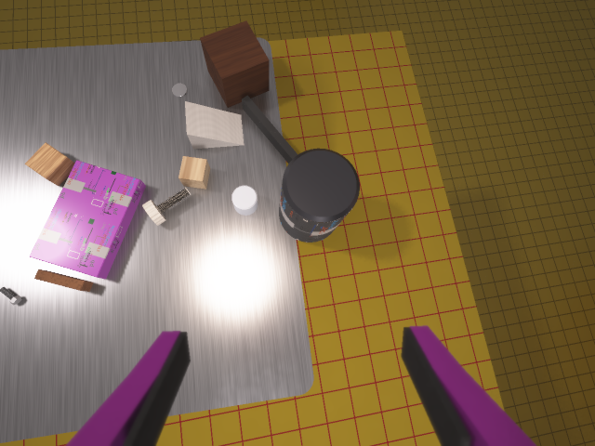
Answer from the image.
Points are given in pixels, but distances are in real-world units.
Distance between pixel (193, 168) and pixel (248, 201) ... 7 cm
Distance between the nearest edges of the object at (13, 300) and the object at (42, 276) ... 3 cm
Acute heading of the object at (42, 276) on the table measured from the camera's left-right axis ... 14 deg
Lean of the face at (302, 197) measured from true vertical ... 90 deg
